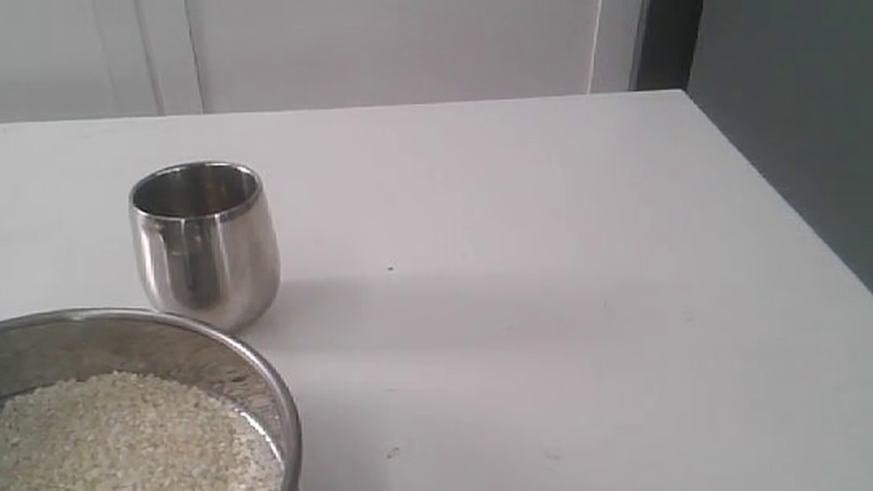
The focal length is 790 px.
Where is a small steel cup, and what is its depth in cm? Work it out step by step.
Location: (190, 271)
Edges: (139, 259), (273, 236)
Apparent span = √((273 - 139)² + (259 - 236)²) = 136 px
Physical span ≈ 7.0 cm
Depth = focal length × physical span / apparent span = 790 × 7.0 / 136 = 40.7 cm
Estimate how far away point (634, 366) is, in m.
0.396
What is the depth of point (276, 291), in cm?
44.5
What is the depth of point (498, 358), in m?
0.407
